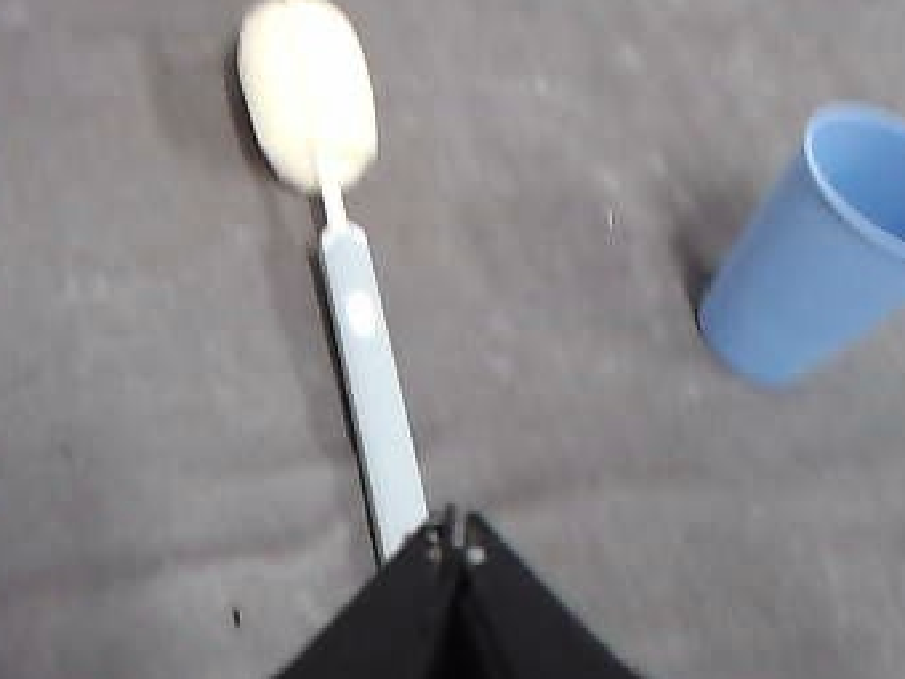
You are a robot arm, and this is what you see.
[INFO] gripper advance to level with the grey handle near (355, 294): 31.5 centimetres.
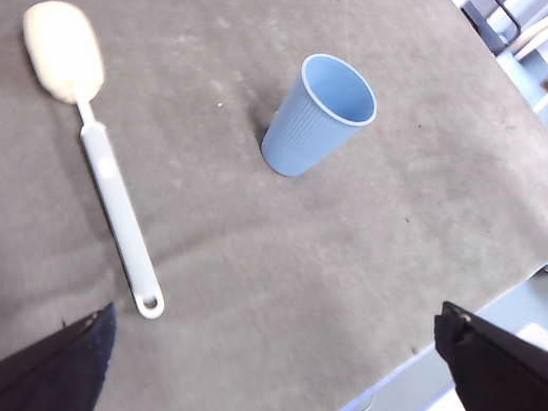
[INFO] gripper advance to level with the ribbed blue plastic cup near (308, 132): 31.4 centimetres.
